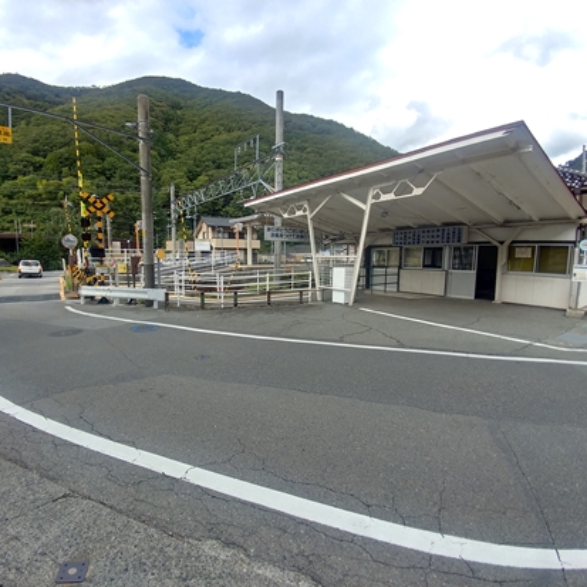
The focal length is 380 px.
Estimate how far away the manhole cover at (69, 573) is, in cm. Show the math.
Endpoints: (57, 572), (87, 572)
Actual size ≈ 17.2 cm
Apparent size = 87 - 57 = 30 px
Distance = focal length * actual size / apparent size = 380 * 17.2 / 30 = 217.9 cm
